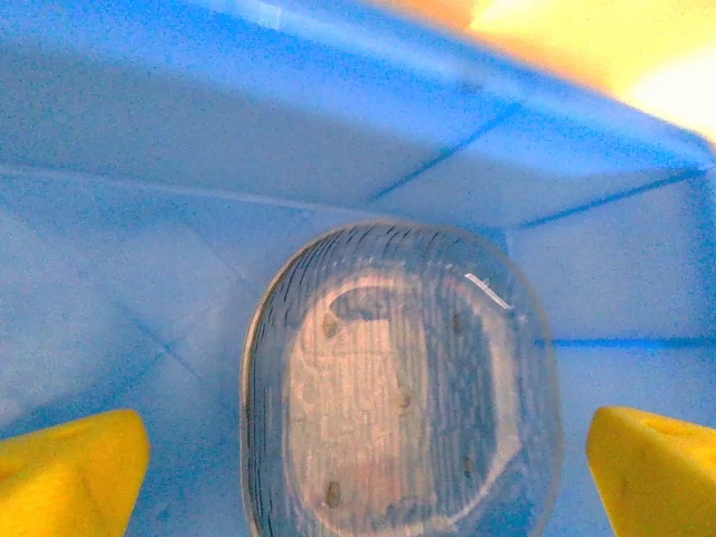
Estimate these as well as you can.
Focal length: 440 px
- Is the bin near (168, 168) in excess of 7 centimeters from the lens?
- yes
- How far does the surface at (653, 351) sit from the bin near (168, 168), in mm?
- ~186 millimeters
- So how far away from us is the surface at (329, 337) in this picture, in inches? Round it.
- ~7 inches
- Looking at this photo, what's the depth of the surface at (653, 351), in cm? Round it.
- ~17 centimeters
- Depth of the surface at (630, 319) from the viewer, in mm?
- ~174 millimeters
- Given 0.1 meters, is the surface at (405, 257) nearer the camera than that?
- no
